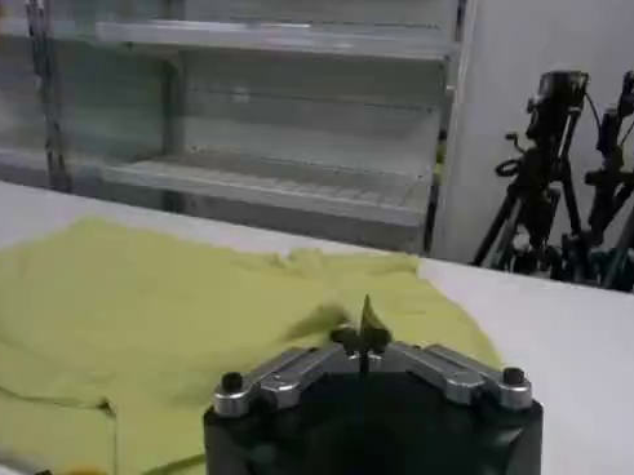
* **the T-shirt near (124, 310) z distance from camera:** 0.40 metres
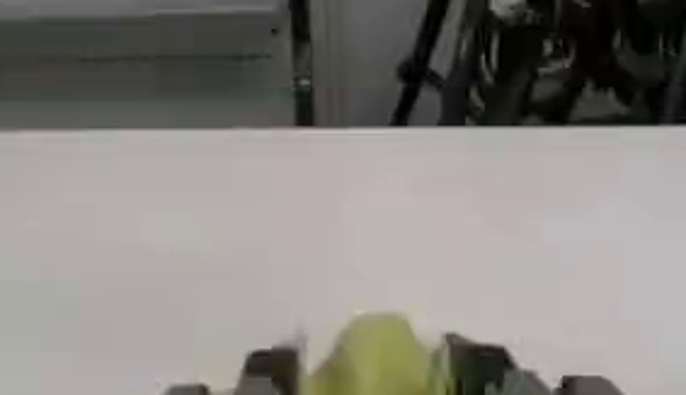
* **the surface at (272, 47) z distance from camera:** 1.14 metres
